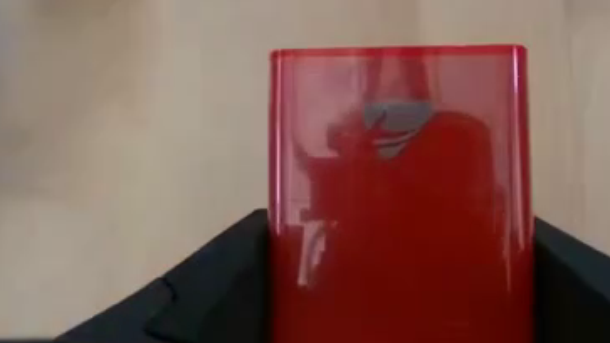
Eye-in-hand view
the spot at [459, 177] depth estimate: 0.091 metres
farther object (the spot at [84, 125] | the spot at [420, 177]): The spot at [84, 125]
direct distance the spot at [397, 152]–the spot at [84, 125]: 0.126 metres
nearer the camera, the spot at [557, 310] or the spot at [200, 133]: The spot at [557, 310]
